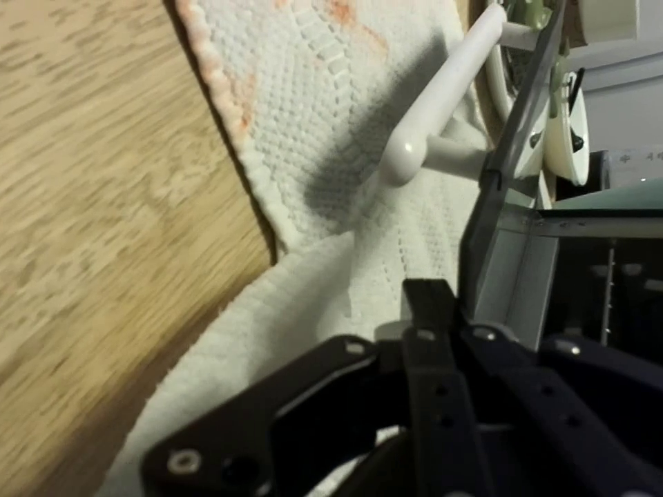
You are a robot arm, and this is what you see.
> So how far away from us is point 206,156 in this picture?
About 6.2 inches from the camera.
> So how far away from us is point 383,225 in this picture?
About 9.6 inches from the camera.
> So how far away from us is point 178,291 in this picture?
About 5.7 inches from the camera.
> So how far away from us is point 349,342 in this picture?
About 4.8 inches from the camera.
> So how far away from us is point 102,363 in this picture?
About 4.9 inches from the camera.
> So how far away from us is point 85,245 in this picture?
About 4.9 inches from the camera.
